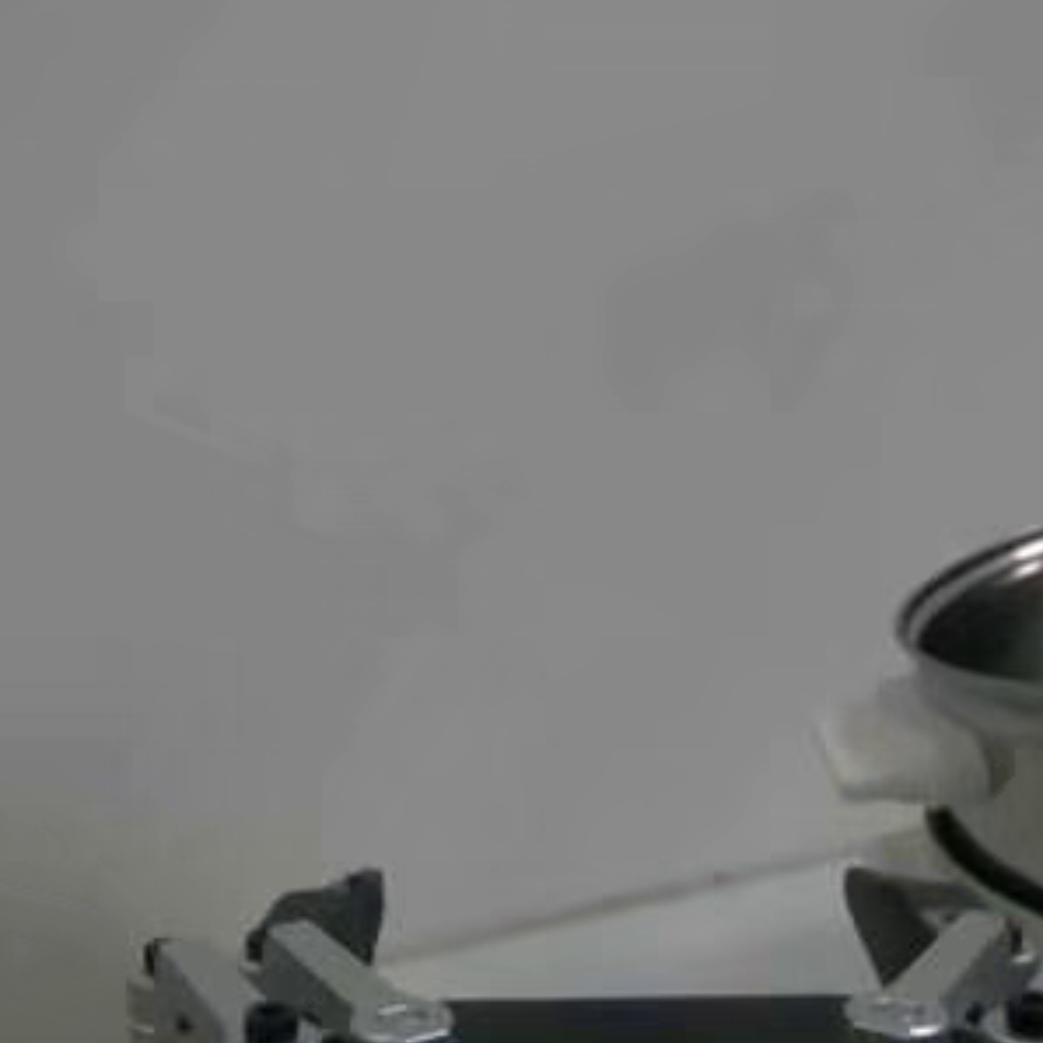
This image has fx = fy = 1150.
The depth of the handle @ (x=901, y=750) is 36.0 centimeters.
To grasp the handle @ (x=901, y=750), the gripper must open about 4.2 centimeters.
